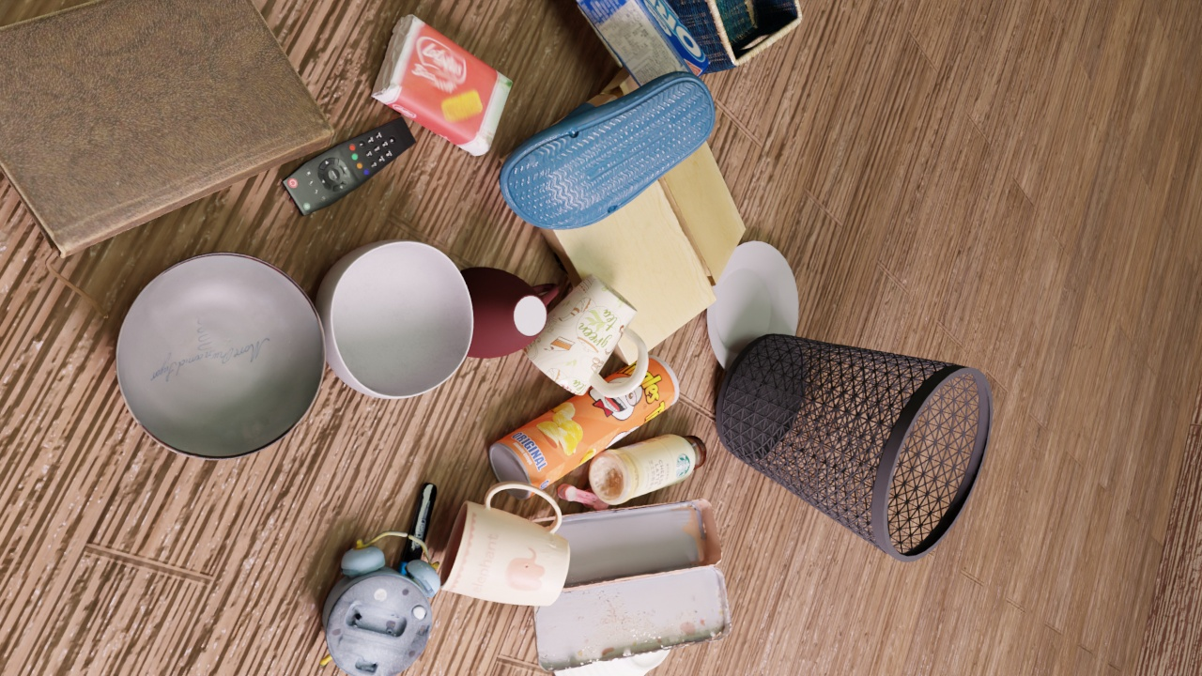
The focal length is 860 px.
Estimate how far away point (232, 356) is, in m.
0.619
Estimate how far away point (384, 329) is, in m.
0.699
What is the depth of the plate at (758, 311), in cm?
106.7
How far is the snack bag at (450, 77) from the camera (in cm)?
76.7
